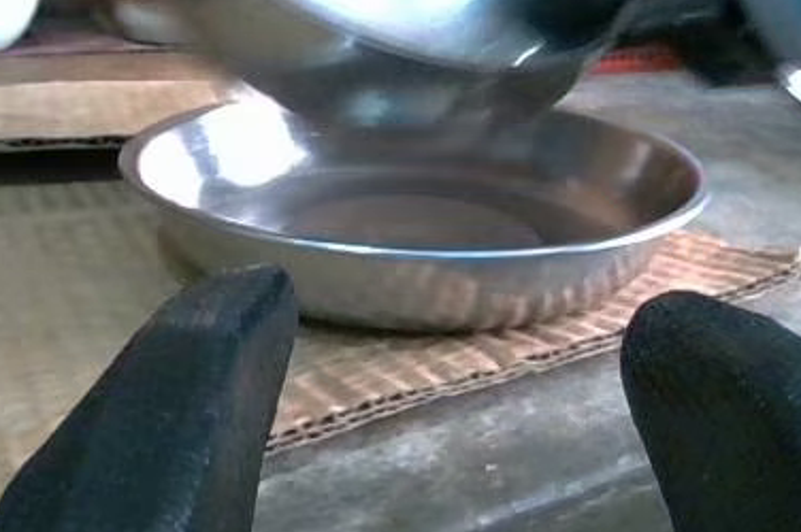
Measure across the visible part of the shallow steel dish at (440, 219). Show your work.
True size ≈ 12.2 cm
Edge pixels: (163, 209), (678, 228)
Size in the image = √((678 - 163)² + (228 - 209)²) = 515 px
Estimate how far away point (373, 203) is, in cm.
28.9
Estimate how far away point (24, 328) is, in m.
0.20
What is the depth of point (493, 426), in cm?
18.3
